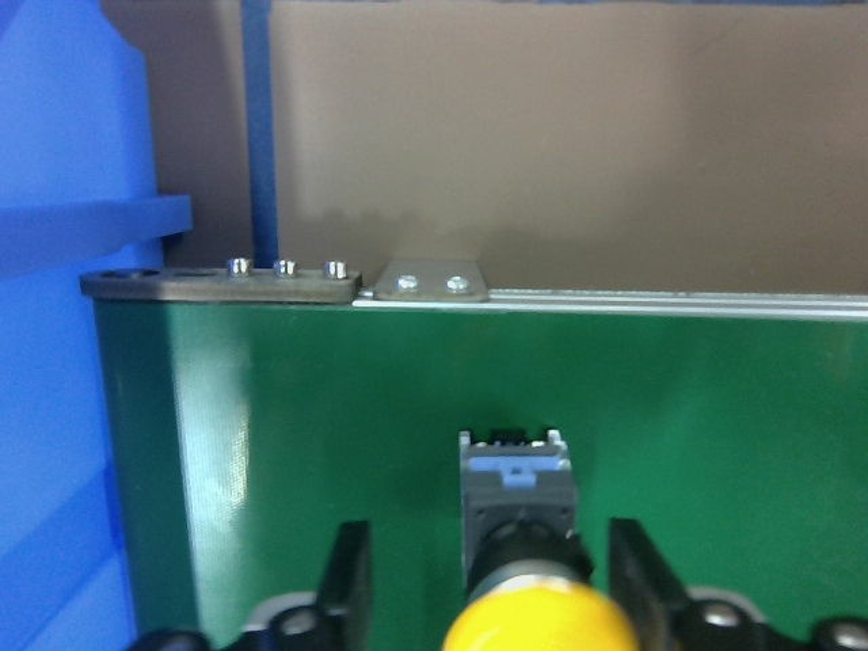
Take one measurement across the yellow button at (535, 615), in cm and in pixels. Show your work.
True size ~ 3.3 cm
Edges: (460, 615), (623, 615)
Size in the image = 623 - 460 = 163 px
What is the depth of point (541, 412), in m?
0.187
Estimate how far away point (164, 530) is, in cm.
19.8
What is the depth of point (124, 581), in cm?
20.2
